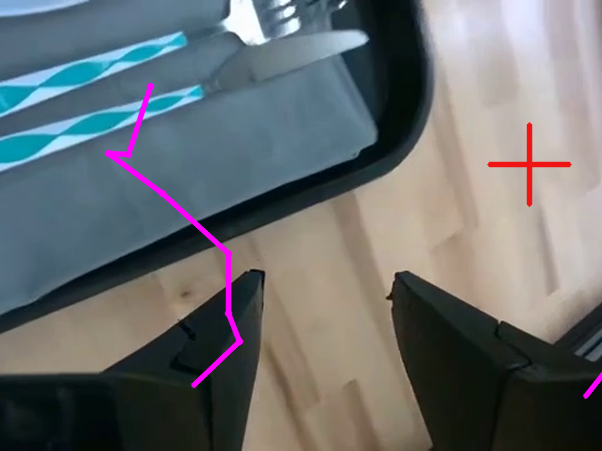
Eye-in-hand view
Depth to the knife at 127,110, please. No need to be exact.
Roughly 19 centimeters.
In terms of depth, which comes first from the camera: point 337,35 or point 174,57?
Pretty sure it's point 174,57.
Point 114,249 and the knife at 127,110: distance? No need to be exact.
Around 7 centimeters, point to point.
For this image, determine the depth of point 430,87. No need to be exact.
Roughly 26 centimeters.
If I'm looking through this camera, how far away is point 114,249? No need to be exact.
Somewhere near 19 centimeters.
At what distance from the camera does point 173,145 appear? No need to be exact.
I'd say 20 centimeters.
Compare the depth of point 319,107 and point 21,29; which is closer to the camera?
Closer: point 21,29
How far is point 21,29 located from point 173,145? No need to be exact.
Straight line: 8 centimeters.
